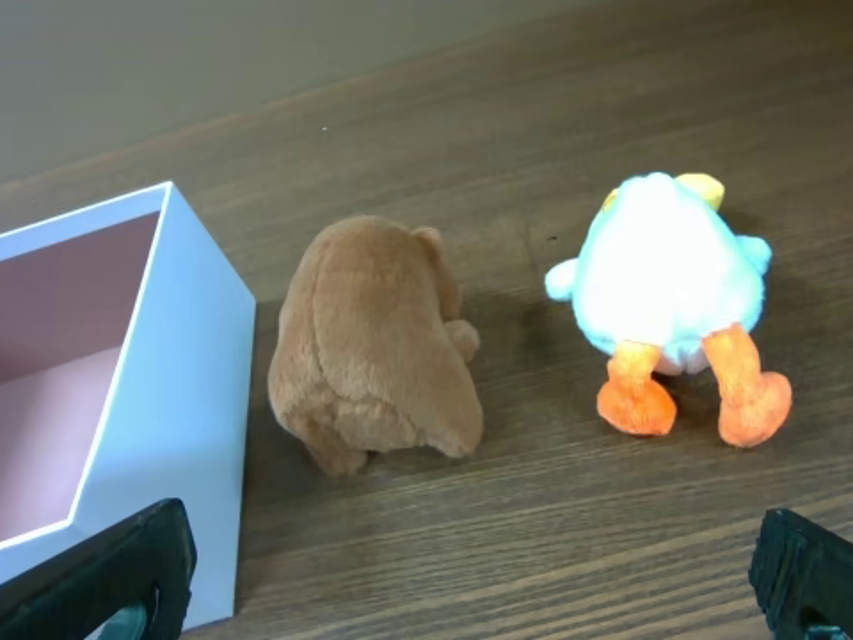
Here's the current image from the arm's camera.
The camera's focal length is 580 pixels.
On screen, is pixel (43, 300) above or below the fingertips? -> above
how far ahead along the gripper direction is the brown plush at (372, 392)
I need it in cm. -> ~11.1 centimeters
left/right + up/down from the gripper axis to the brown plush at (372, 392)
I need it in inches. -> left: 1.6 inches, then down: 1.7 inches
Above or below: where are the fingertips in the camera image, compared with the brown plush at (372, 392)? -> below
